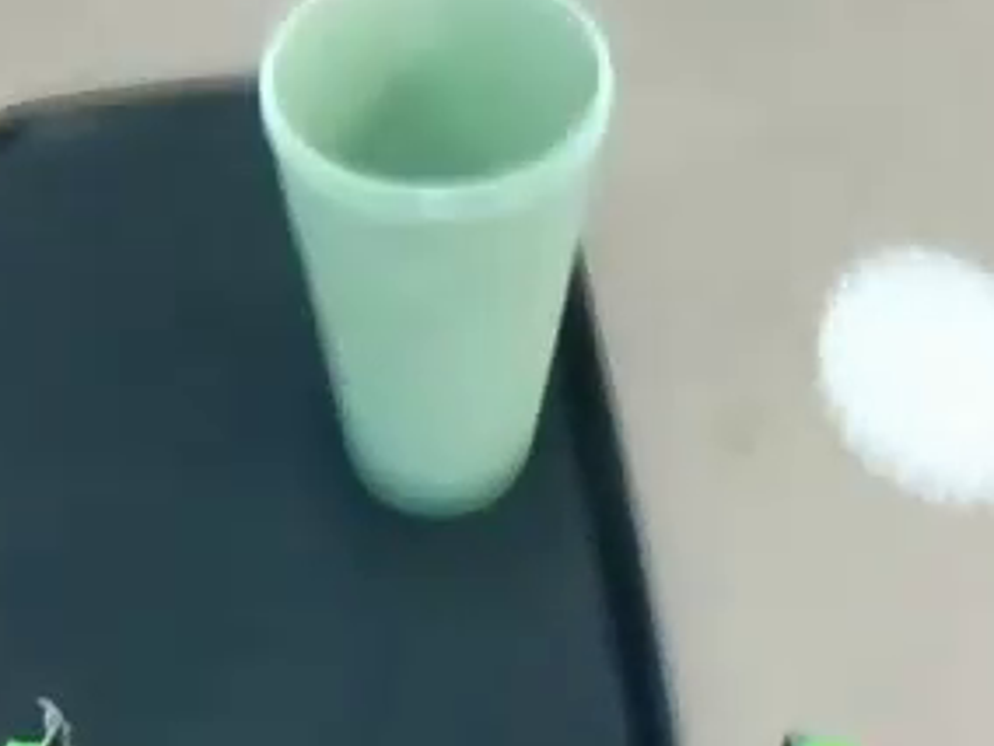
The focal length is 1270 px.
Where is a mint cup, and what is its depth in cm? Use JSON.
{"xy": [439, 225], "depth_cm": 28.6}
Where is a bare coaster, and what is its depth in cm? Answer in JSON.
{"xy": [946, 373], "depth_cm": 44.7}
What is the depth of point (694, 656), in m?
0.394
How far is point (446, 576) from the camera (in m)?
0.405
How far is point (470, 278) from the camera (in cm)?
30.6
